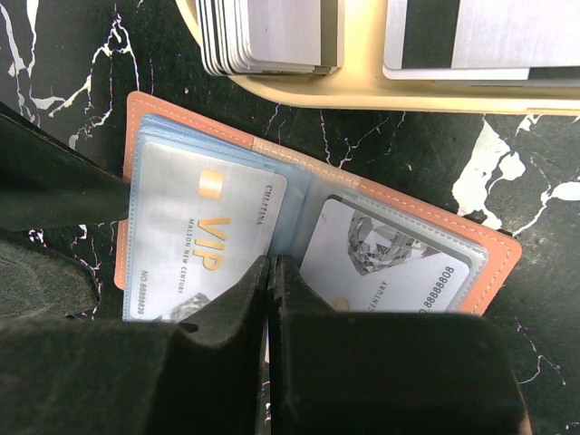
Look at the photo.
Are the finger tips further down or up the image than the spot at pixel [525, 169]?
Down
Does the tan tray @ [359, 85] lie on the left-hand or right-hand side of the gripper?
Right
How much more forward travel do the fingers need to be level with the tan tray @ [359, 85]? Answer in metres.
About 0.022 metres
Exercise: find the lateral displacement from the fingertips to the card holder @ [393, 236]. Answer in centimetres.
Right: 4.4 centimetres
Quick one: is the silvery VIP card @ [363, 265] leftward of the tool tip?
No
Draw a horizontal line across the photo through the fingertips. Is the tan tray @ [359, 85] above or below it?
Above
